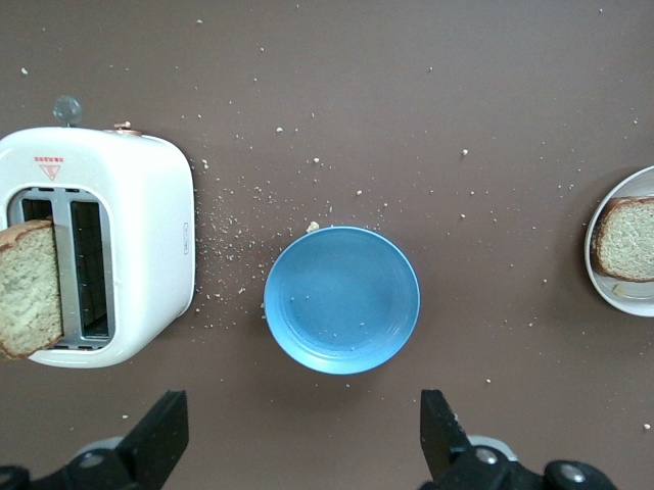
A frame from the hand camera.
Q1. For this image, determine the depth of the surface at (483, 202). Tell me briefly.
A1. The surface at (483, 202) sits about 19.8 inches away.

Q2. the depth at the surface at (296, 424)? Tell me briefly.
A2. 22.3 inches or so.

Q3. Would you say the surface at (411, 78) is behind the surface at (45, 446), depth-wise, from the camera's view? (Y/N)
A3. N

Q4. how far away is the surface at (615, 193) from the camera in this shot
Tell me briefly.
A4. It's roughly 19.3 inches from the lens.

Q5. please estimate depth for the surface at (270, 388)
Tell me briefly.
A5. Roughly 21.8 inches from the viewpoint.

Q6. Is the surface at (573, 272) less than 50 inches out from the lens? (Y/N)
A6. Y

